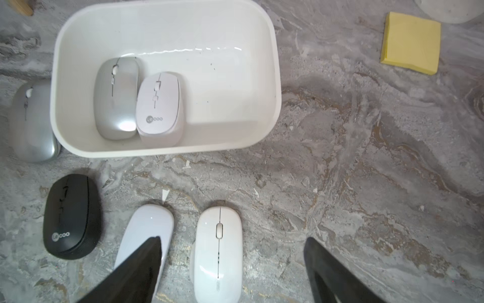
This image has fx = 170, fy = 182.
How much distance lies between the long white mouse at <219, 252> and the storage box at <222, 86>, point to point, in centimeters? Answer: roughly 20.4 cm
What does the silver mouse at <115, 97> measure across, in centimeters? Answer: roughly 5.4 cm
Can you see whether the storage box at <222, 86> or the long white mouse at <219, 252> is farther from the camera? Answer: the storage box
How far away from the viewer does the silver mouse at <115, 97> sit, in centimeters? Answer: roughly 22.5 cm
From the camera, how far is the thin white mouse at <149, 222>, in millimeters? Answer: roughly 213 mm
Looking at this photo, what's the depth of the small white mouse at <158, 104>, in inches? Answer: roughly 8.5 in
